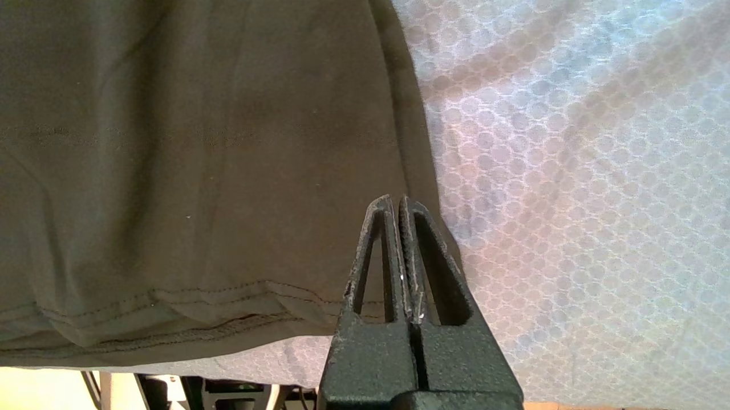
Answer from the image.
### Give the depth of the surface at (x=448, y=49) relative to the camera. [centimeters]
Around 14 centimeters.

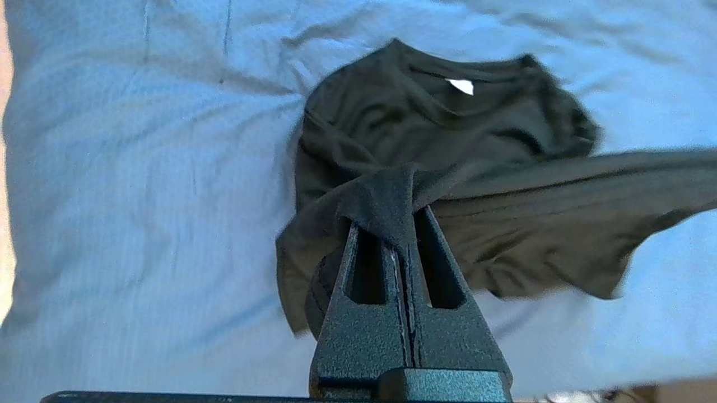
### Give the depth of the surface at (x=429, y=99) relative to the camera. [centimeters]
Around 41 centimeters.

